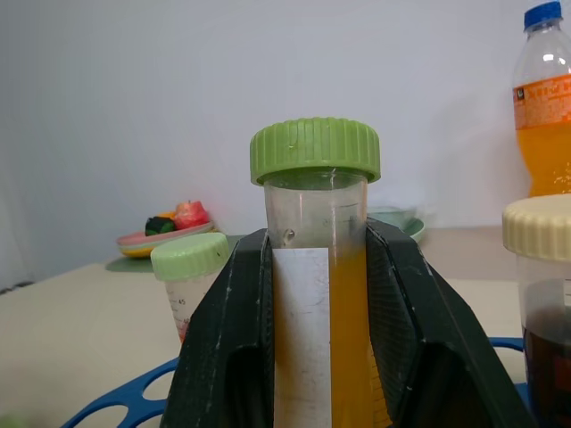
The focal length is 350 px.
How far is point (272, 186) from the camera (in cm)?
8.6
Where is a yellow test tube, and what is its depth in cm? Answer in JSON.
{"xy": [343, 293], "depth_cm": 8.2}
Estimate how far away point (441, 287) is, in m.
0.07
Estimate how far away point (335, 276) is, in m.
0.08
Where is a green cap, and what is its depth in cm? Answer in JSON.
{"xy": [314, 150], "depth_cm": 7.7}
